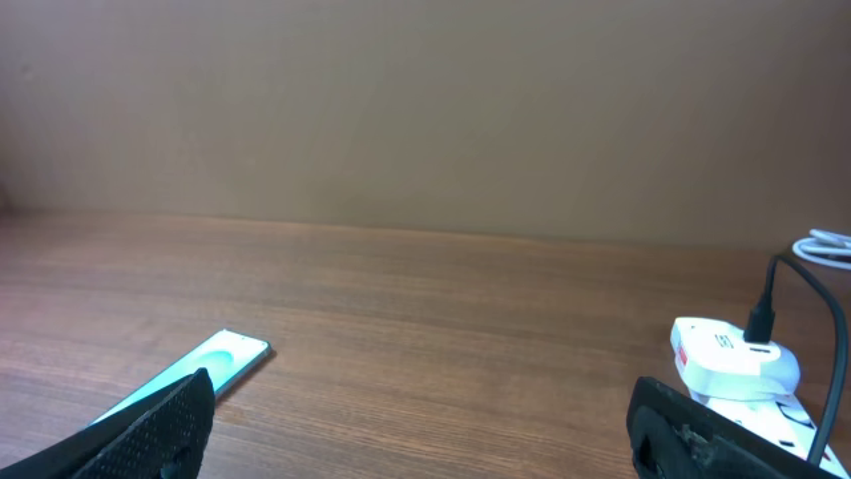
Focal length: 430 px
(1) Compute the depth of the phone seen at x=232, y=351 in camera coordinates. Report lengths in m. Leave out the unit.
Solution: 0.400
(2) Estimate how far the phone seen at x=232, y=351 sits to the left or right of the gripper tips. Report lengths in m. Leave out the unit. Positive means right.
Solution: -0.178
